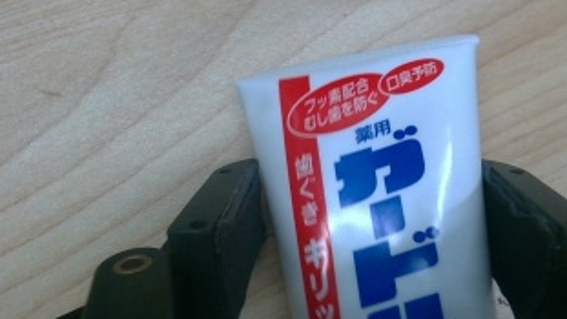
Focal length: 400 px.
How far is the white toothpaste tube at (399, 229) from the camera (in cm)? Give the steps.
Actual span ≈ 4.4 cm
Endpoints: (279, 240), (484, 223)
Span in pixels = √((484 - 279)² + (240 - 223)²) = 206 px
Distance from the camera = focal length × actual span / span in pixels = 400 × 4.4 / 206 = 8.5 cm
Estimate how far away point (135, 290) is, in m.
0.062
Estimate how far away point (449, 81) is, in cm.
8.1
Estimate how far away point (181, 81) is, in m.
0.109
